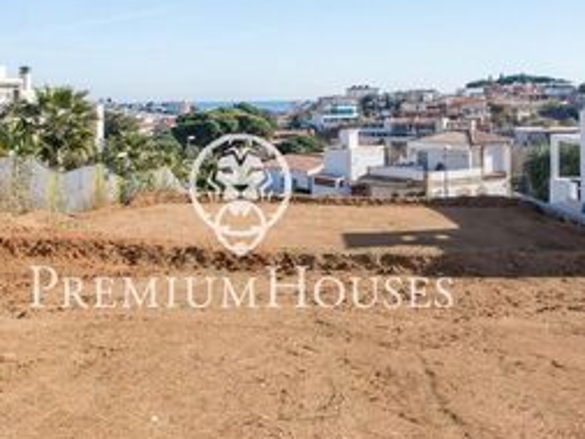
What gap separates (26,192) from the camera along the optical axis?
22.3 metres

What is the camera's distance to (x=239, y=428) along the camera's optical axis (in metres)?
6.52

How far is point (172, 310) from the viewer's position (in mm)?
11380

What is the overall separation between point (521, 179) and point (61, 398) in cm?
5872

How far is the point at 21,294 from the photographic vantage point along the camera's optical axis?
481 inches

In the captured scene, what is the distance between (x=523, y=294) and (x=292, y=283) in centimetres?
342

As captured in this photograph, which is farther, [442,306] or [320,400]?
[442,306]

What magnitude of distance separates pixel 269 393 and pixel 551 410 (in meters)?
2.27

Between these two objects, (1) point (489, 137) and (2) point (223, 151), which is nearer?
(2) point (223, 151)

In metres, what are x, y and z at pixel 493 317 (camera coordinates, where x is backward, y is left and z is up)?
(-11.39, -2.51, -1.24)

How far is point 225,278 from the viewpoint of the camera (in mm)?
14140

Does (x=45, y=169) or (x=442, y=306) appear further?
(x=45, y=169)

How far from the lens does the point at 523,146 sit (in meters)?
77.6

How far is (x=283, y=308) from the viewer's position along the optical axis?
462 inches

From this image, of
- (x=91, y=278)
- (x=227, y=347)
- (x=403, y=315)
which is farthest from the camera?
(x=91, y=278)

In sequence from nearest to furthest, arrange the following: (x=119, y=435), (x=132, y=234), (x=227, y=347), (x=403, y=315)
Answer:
(x=119, y=435) < (x=227, y=347) < (x=403, y=315) < (x=132, y=234)

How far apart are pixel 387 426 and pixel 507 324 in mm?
4588

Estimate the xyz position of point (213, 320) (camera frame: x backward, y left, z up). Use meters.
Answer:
(-10.60, 0.94, -1.20)

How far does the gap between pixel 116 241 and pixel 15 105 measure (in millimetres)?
11689

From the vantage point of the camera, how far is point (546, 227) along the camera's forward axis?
87.8 feet

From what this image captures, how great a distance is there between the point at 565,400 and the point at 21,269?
9.26 meters

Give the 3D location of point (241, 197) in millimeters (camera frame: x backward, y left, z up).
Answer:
(-27486, 1588, 673)

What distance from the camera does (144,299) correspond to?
40.6 feet
